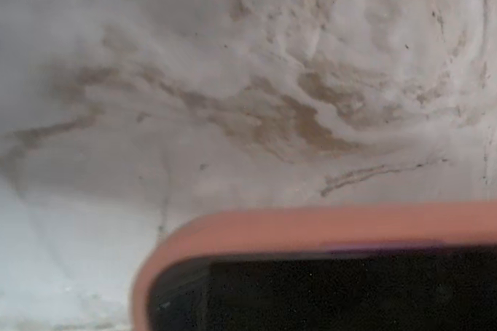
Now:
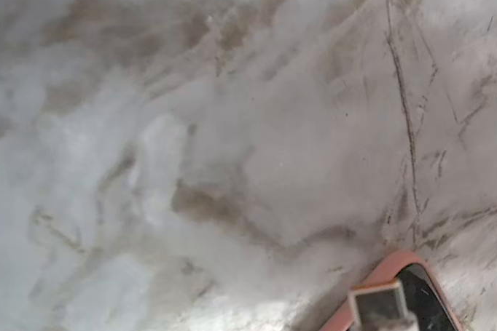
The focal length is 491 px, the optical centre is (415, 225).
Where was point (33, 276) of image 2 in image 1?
out of view
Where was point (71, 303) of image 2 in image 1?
out of view
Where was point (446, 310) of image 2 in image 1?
out of view
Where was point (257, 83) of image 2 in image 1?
out of view
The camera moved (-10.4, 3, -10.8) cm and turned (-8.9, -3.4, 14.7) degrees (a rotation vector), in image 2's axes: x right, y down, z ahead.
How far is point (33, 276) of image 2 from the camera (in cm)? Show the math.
In image 1: out of view, so can't triangulate
Depth by eye ≈ 12.7 cm
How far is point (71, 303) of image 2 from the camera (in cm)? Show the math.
In image 1: out of view, so can't triangulate
Depth by eye ≈ 13.5 cm
